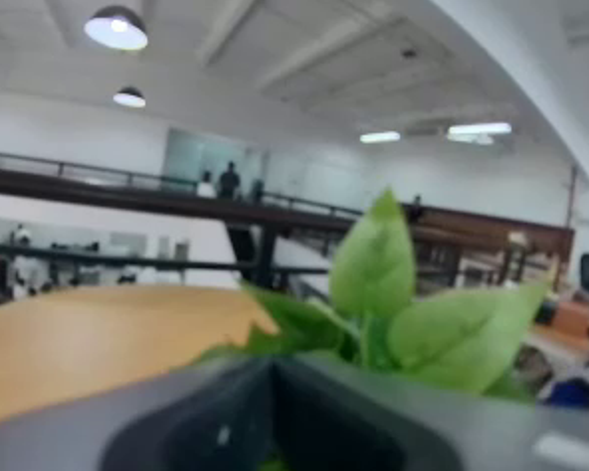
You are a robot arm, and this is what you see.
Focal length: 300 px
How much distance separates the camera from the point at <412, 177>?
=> About 709 centimetres.
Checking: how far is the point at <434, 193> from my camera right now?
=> About 664 centimetres.
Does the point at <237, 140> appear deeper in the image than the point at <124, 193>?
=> Yes.
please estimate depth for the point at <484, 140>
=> About 512 centimetres.
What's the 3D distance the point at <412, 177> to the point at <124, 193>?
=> About 727 centimetres.
